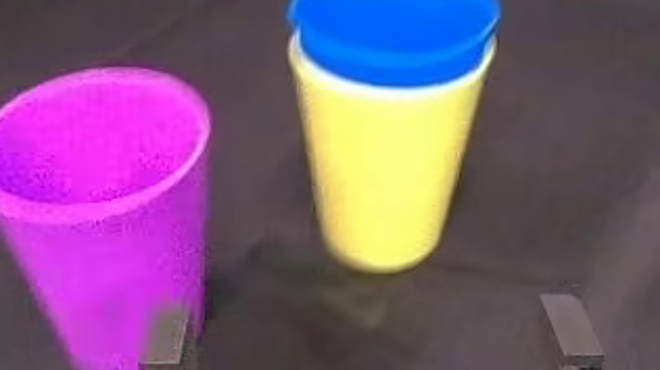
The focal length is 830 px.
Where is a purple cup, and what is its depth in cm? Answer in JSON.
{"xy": [99, 214], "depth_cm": 20.3}
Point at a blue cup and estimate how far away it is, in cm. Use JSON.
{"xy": [393, 21], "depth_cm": 28.5}
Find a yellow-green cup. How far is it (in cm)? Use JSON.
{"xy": [387, 170], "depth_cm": 25.6}
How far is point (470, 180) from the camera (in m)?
0.335
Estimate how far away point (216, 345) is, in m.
0.269
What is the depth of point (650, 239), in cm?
30.6
